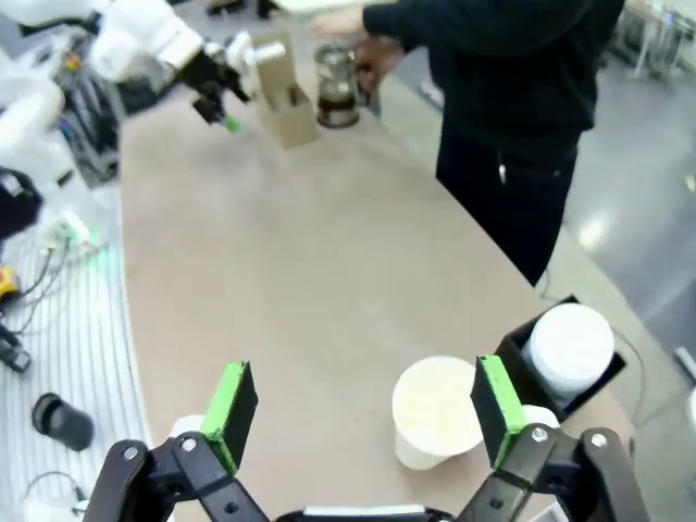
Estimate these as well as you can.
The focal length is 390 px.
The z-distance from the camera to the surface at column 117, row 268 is 82cm.
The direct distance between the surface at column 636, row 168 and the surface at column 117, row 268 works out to 300cm.
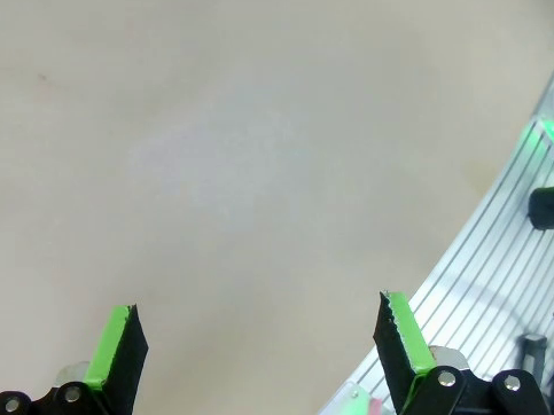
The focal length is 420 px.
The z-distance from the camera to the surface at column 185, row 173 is 38cm.
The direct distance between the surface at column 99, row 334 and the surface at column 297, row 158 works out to 26cm.
